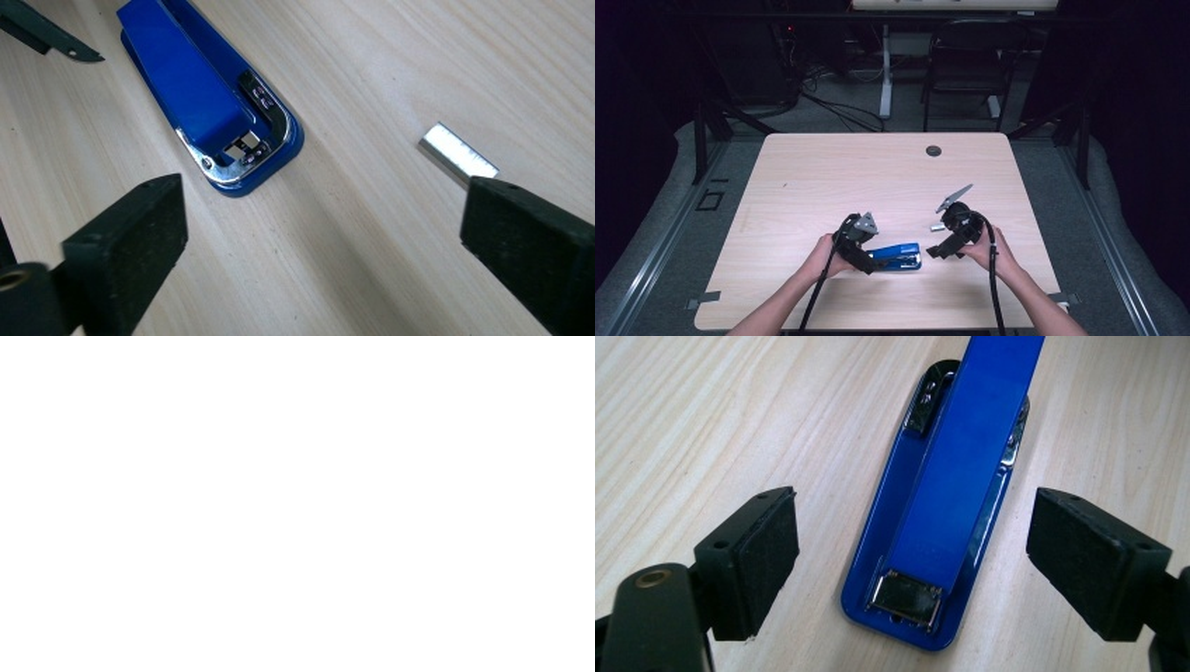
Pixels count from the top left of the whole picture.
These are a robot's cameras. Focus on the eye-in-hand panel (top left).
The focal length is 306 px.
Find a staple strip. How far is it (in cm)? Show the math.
Location: (457, 152)
Edge pixels: (449, 169), (468, 145)
Size in pixels = sqrt((468 - 449)**2 + (169 - 145)**2) = 31 px
Real size ~ 1.4 cm
Depth = focal length * real size / size in pixels = 306 * 1.4 / 31 = 13.8 cm
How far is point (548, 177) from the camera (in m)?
0.144
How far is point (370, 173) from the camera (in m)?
0.158
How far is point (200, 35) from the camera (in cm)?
18.1
